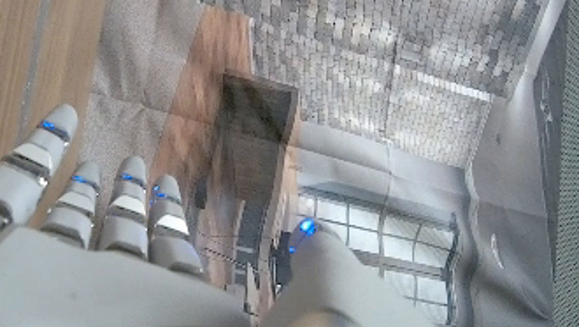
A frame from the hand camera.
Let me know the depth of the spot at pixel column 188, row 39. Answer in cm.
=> 57.2 cm.
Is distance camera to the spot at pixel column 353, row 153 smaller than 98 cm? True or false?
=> True.
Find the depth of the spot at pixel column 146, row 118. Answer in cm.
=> 54.3 cm.
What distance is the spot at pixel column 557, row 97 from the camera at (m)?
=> 0.842 m.
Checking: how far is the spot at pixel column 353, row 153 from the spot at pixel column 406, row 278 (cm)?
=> 20.7 cm.
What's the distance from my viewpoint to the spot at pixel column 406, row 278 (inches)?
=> 27.4 in.
